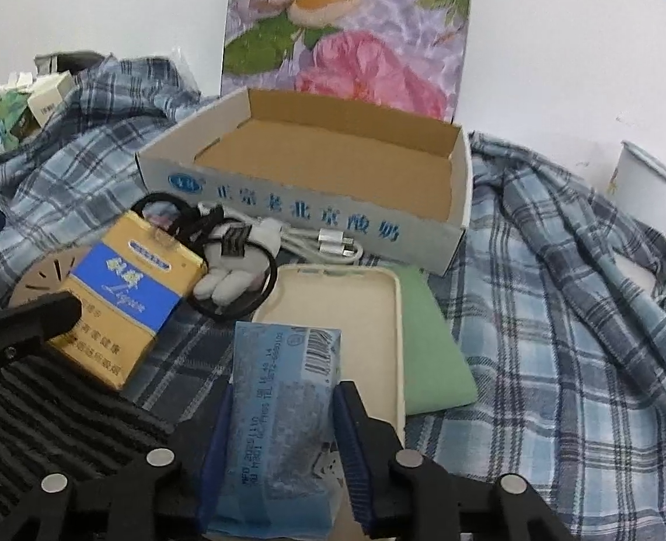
[request] The surface at 382,536 from the surface at 87,333, distance?
[reply] The segment joining the surface at 382,536 and the surface at 87,333 has a length of 0.141 m.
[request] The surface at 196,160 from the surface at 585,354, distance?
[reply] The segment joining the surface at 196,160 and the surface at 585,354 has a length of 0.350 m.
[request] The surface at 117,148 from the surface at 68,40, distance?
[reply] The segment joining the surface at 117,148 and the surface at 68,40 has a length of 0.473 m.
